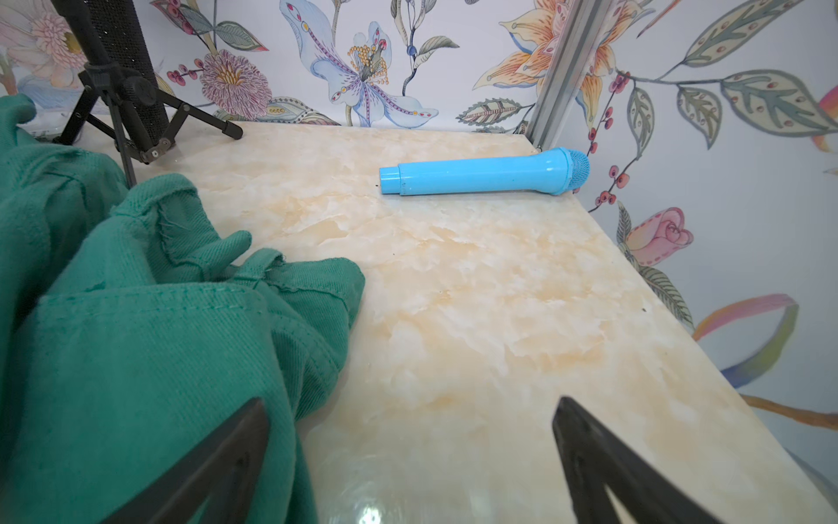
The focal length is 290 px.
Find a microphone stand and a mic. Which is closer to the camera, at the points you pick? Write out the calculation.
Microphone stand: at (118, 84), depth ≈ 24.7 cm
Mic: at (551, 171), depth ≈ 31.7 cm
Depths: 24.7 < 31.7
Answer: microphone stand
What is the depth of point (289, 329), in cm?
14.2
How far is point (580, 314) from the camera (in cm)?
23.0
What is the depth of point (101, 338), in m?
0.09
